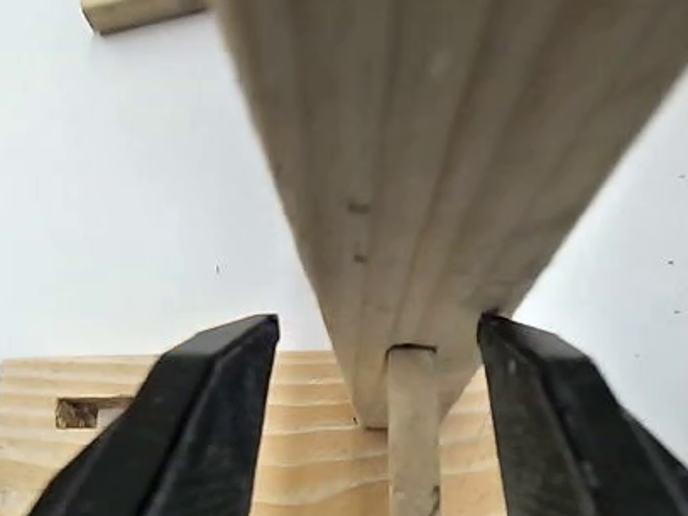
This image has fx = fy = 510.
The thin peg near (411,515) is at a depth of 3.9 inches.
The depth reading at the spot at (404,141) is 2.4 inches.
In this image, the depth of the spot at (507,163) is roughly 2.5 inches.
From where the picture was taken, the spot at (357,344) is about 4.5 inches away.
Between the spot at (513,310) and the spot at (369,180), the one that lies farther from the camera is the spot at (513,310).
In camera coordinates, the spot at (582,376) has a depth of 2.6 inches.
